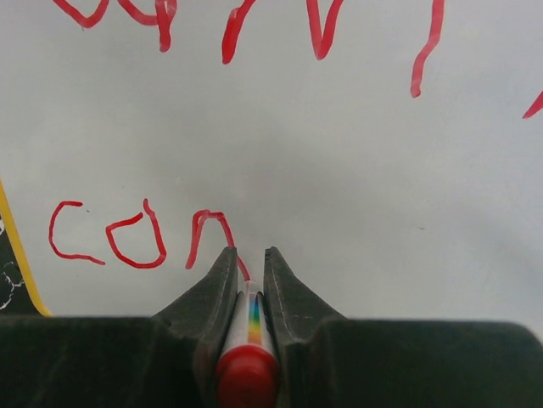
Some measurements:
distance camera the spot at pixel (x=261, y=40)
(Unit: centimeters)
About 12.1 cm
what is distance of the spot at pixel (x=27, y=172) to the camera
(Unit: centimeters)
About 16.4 cm
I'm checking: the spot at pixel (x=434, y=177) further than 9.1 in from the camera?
No
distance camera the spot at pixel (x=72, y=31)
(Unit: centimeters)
About 12.7 cm
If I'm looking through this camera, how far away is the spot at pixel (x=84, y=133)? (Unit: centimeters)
About 14.9 cm
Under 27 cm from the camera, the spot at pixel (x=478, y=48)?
Yes
